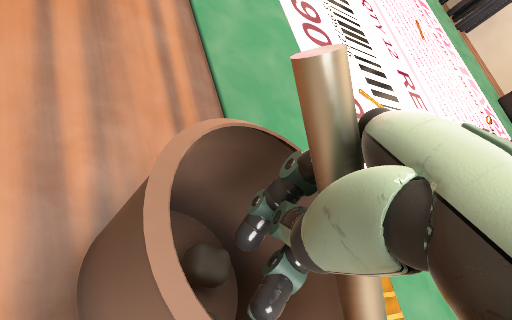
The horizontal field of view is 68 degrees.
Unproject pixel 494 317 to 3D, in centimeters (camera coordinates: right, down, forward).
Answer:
(3.4, 2.3, 5.4)

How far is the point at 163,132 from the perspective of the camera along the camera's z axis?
27.3 cm

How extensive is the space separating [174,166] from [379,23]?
69.2cm

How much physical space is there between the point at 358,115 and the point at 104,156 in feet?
1.08

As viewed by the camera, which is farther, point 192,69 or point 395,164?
point 192,69

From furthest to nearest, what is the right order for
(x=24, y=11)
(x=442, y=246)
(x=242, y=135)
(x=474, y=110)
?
1. (x=474, y=110)
2. (x=24, y=11)
3. (x=242, y=135)
4. (x=442, y=246)

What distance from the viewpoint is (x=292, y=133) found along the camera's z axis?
36.3cm

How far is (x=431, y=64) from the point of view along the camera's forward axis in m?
0.82

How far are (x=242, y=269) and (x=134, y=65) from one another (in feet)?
0.56

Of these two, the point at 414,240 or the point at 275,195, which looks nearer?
the point at 414,240

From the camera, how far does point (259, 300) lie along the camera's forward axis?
130 mm

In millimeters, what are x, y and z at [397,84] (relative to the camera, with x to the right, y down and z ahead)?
(232, -124, 617)

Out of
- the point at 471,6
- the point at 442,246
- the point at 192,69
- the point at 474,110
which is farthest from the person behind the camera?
the point at 471,6

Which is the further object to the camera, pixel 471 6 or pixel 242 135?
pixel 471 6

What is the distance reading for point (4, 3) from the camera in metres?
0.24

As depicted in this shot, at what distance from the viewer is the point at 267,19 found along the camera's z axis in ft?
1.46

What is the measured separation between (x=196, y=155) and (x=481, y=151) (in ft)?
0.44

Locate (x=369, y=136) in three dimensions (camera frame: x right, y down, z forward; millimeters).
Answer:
(31, -7, 104)

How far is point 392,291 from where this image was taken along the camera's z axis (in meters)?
0.33

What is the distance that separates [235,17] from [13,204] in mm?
291

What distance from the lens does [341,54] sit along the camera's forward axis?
10.2cm

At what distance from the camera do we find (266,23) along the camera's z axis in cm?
43.7

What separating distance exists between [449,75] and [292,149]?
0.82m
